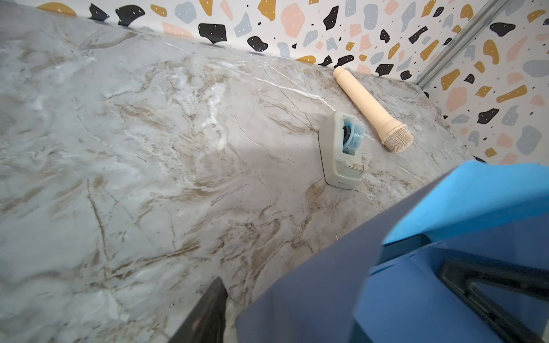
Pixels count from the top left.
Input: Given the gripper's current pointing direction, how far ahead of the fingertips is the beige microphone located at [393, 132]?
Output: 0.299 m.
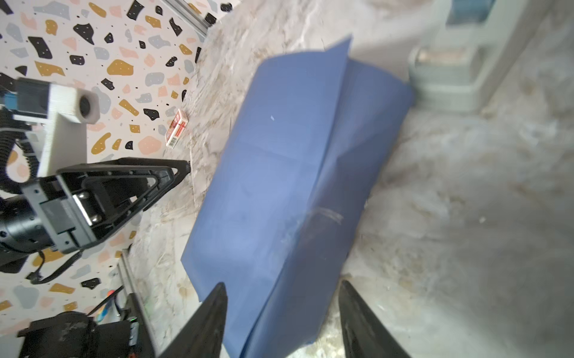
Input: Given the gripper's current pointing direction, how far ahead of the fingertips is the large thin blue paper sheet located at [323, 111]?
Output: 0.077 m.
